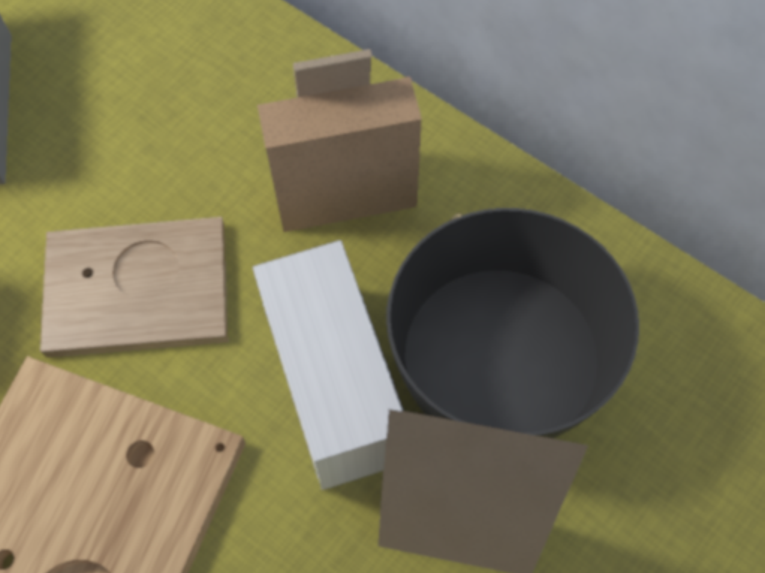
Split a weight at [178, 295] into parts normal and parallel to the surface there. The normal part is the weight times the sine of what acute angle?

Roughly 89°.

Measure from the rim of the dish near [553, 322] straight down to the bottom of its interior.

Roughly 59 millimetres.

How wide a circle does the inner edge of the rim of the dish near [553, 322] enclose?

Roughly 136 millimetres.

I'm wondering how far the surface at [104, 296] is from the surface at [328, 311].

Roughly 159 millimetres.

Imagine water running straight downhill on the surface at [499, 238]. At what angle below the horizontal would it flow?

Roughly 81°.

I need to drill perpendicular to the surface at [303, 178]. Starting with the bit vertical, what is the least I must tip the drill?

Roughly 90°.

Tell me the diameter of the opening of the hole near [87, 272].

Roughly 8 millimetres.

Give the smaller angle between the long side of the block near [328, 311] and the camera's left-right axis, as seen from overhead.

Roughly 72°.

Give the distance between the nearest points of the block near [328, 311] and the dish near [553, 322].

Roughly 6 millimetres.

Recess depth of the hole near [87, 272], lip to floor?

Roughly 9 millimetres.

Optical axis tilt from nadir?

Roughly 26°.

